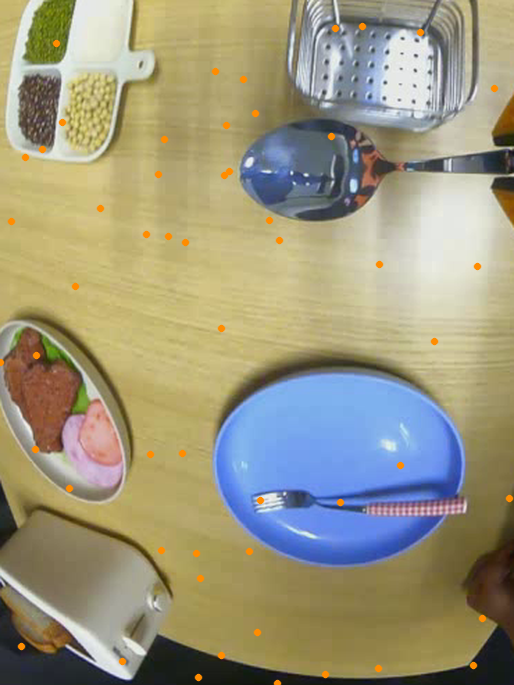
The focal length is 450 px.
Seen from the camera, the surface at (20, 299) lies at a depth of 41.4 cm.
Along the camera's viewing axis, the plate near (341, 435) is 34.9 cm out.
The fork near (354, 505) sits 37.2 cm from the camera.
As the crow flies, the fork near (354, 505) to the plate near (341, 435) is 7.6 cm.
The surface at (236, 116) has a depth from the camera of 28.2 cm.
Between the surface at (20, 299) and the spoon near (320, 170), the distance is 40.4 cm.
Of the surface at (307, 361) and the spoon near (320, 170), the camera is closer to the spoon near (320, 170).
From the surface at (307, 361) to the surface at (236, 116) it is 18.5 cm.
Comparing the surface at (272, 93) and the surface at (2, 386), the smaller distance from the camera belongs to the surface at (272, 93).
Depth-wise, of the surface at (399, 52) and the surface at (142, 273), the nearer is the surface at (399, 52).
